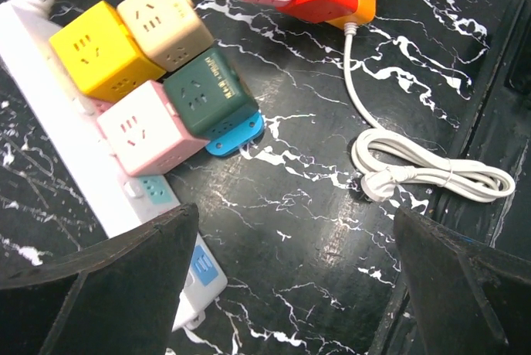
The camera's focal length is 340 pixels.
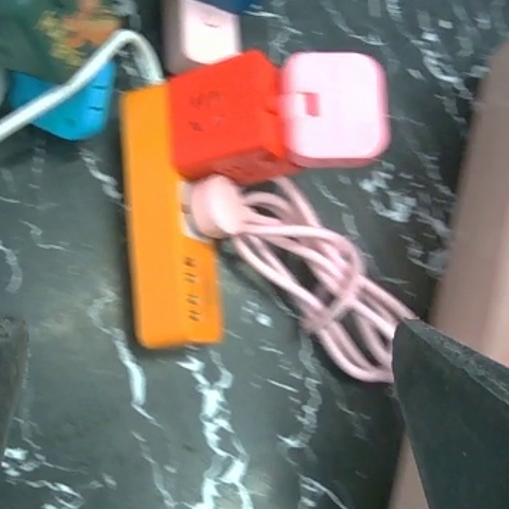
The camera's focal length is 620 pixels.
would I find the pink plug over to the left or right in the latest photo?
right
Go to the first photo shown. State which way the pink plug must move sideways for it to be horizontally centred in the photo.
right
